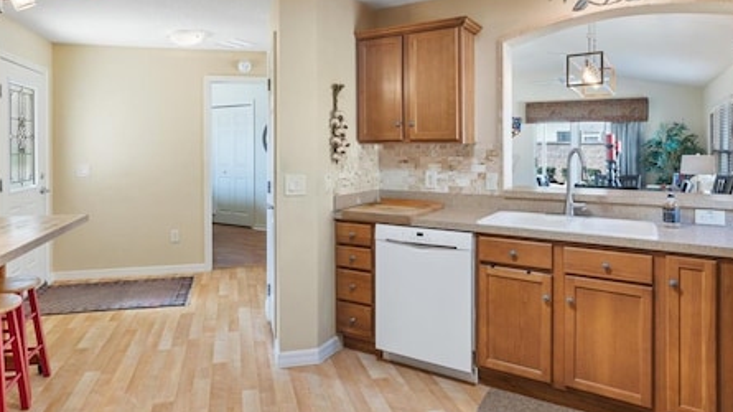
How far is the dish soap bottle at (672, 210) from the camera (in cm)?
255.2
